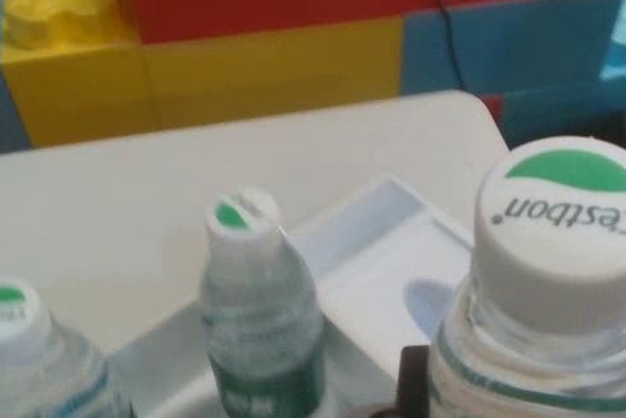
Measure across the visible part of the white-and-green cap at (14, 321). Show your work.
Real size ≈ 3.2 cm
Opposite edges: (14, 281), (14, 362)
Size in the image = 362 - 281 = 81 px
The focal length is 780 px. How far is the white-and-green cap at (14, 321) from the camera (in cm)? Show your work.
Depth = focal length × real size / size in the image = 780 × 3.2 / 81 = 30.8 cm
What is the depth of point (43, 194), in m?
0.599
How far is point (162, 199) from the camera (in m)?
0.602
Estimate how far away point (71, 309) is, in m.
0.534
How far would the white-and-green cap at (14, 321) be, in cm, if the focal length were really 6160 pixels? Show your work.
Depth = focal length × real size / size in the image = 6160 × 3.2 / 81 = 243.4 cm
